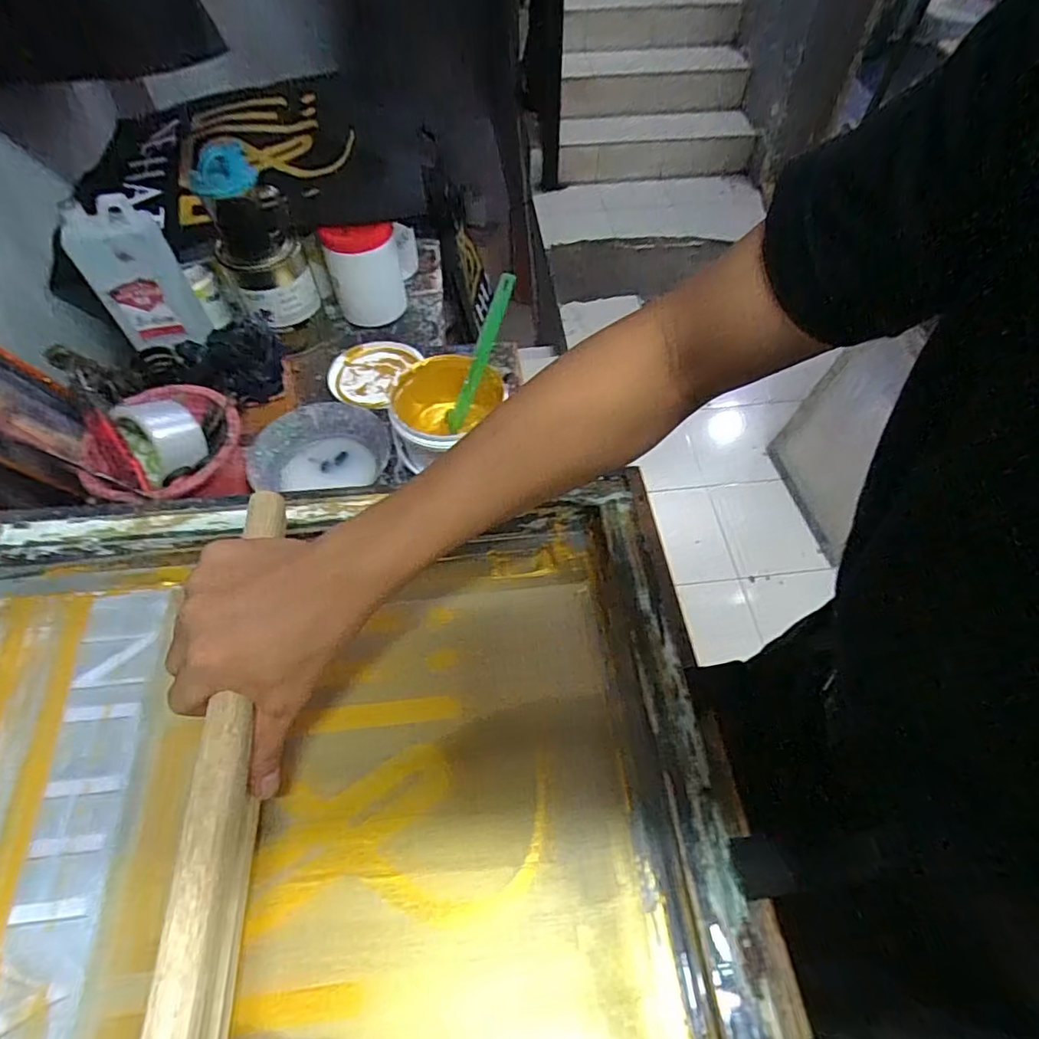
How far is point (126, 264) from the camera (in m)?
0.717
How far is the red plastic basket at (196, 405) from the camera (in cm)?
61.1
